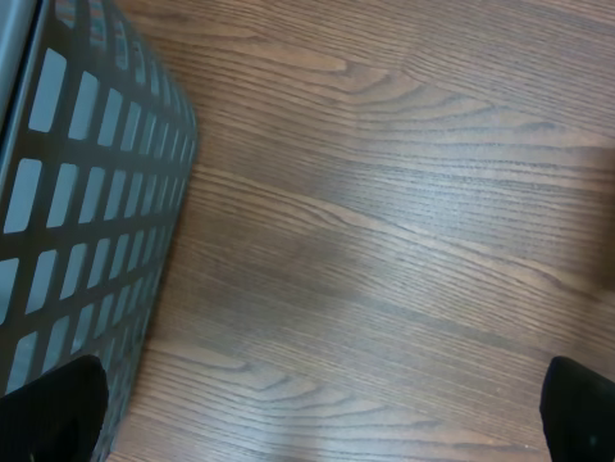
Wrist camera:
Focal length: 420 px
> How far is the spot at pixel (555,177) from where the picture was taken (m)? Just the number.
0.355
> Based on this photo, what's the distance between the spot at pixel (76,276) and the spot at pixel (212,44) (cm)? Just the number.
25.5
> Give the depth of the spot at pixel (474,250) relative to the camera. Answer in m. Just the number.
0.364
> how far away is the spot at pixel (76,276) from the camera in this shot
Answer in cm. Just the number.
19.7
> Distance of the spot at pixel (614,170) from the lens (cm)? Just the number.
35.1
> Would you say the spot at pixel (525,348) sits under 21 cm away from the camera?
Nope.
